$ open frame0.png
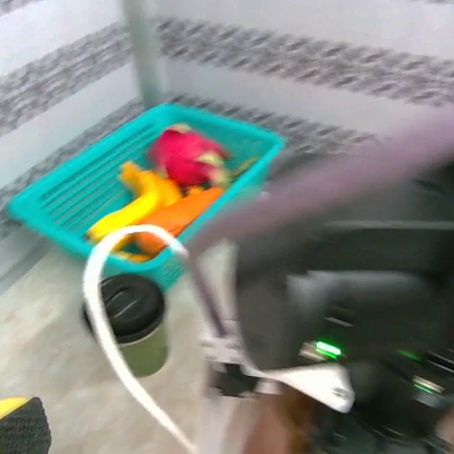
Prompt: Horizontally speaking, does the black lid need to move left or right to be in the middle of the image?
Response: Right.

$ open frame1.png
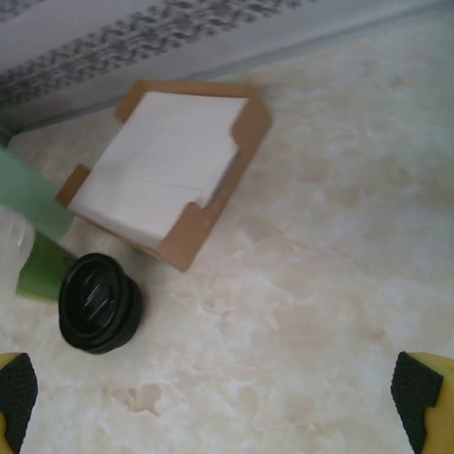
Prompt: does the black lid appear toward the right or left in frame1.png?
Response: Left.

